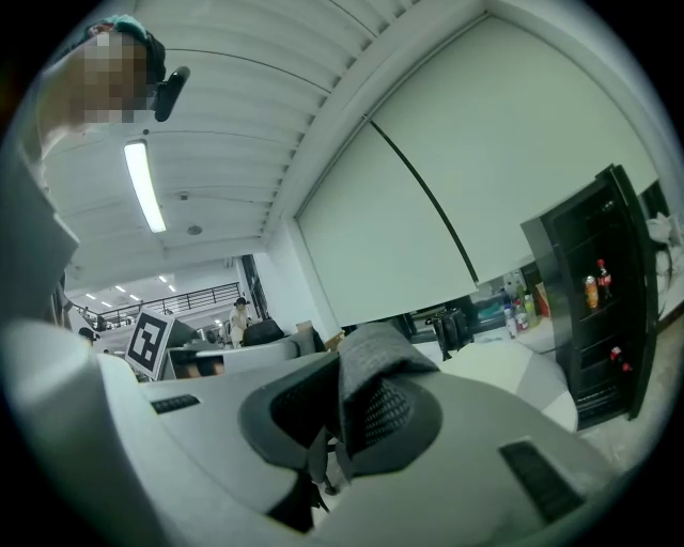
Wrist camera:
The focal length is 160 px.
Q: Which one is farther, camera-wise: the spot at (319, 327) or the spot at (423, 182)?
A: The spot at (319, 327) sits farther back.
Q: Estimate, in the real 3D scene, the distance from the spot at (221, 194) to the spot at (285, 309).
A: I'd say 7.2 ft.
Q: How far does the spot at (283, 204) lie from the point of view of this shot?
A: It's 7.0 ft away.
Q: Estimate the true distance between the spot at (223, 290) and the spot at (283, 204).
A: Straight line: 20.8 ft.
Q: In terms of distance from the camera, by what margin does the spot at (285, 309) exceed the spot at (221, 194)?
A: Just about 4.0 ft.
Q: The spot at (314, 253): less than 9 ft from camera? Answer yes or no.
A: Yes
